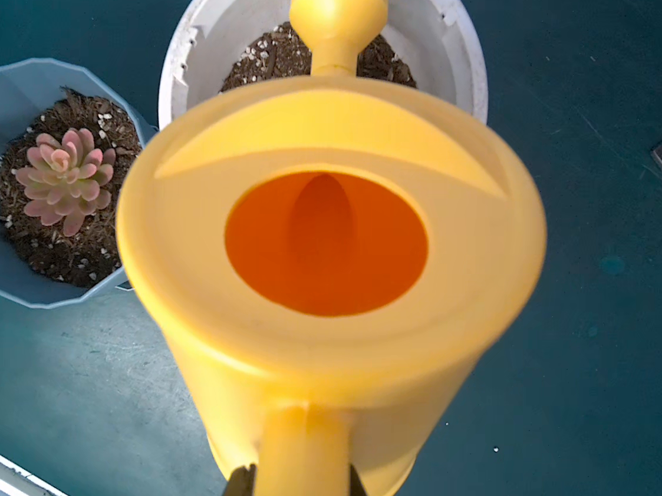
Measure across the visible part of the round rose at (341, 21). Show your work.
Real span ≈ 4.2 cm
Opposite edges: (290, 20), (386, 22)
Span in pixels = √((386 - 290)² + (22 - 20)²) = 96 px
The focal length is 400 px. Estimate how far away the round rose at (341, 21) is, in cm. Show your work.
Distance from the camera = focal length × real span / span in pixels = 400 × 4.2 / 96 = 17.5 cm
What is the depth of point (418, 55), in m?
0.236
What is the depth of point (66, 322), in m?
0.378
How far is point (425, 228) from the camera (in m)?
0.080
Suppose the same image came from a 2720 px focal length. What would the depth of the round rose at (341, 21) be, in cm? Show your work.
Distance from the camera = focal length × real span / span in pixels = 2720 × 4.2 / 96 = 119.0 cm
